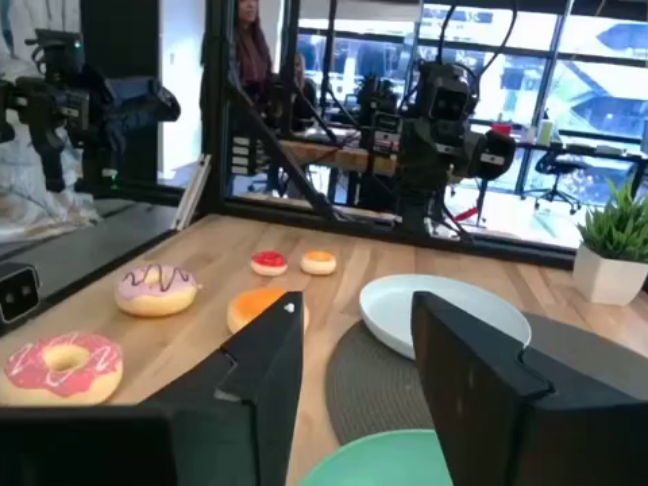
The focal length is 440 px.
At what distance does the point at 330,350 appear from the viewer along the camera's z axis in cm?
43.1

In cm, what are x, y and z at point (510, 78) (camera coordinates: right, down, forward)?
(183.4, -161.0, 427.9)

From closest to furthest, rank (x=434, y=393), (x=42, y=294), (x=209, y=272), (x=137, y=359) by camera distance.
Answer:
(x=434, y=393), (x=137, y=359), (x=42, y=294), (x=209, y=272)

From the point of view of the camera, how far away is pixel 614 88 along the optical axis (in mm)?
4112

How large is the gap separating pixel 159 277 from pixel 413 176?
1.110 ft

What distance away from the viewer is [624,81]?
13.400ft

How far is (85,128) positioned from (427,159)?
23.25 inches

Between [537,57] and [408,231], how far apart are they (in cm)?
432.4

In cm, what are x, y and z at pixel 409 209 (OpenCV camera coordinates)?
(14.6, -5.6, 74.9)

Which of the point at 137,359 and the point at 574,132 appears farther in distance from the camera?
the point at 574,132

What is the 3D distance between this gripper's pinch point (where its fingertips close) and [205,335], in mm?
357

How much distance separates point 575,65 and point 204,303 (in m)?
4.782

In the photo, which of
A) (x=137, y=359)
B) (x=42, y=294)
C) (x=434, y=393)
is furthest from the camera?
(x=42, y=294)

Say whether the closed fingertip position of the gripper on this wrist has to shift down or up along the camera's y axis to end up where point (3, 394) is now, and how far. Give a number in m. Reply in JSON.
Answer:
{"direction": "down", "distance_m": 0.088}

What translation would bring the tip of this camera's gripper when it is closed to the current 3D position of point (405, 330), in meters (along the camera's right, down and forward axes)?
(0.077, 0.075, 0.364)

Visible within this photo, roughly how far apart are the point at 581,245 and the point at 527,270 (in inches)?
3.82

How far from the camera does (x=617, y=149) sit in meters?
4.142

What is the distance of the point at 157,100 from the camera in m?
0.899

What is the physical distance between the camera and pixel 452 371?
85mm

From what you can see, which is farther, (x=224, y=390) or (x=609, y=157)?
(x=609, y=157)

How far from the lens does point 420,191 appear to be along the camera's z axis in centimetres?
73.7

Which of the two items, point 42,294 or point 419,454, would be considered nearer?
point 419,454

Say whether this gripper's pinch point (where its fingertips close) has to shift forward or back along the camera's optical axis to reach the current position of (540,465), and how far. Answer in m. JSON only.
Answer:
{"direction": "back", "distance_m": 0.050}

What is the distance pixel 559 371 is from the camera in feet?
0.221

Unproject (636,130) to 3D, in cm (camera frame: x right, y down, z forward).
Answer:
(296.6, -107.0, 411.8)

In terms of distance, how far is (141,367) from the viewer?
0.377 m

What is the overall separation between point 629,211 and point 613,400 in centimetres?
62.5
